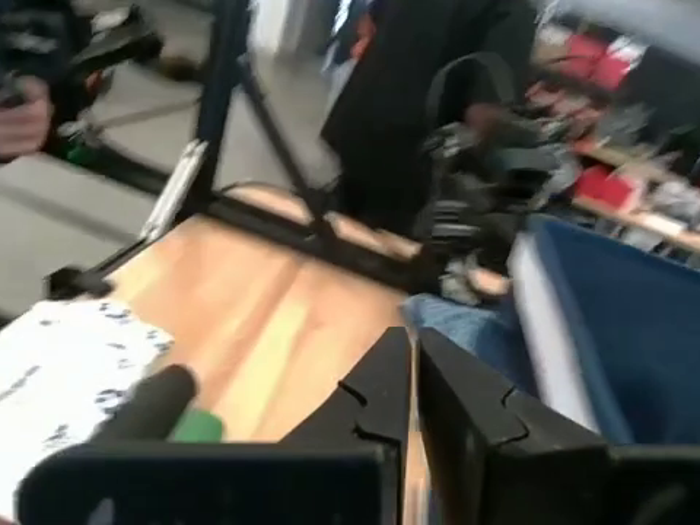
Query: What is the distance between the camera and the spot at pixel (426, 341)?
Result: 9.4 centimeters
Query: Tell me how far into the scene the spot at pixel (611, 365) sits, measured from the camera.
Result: 37.2 centimeters
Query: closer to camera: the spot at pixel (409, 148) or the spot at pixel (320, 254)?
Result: The spot at pixel (320, 254)
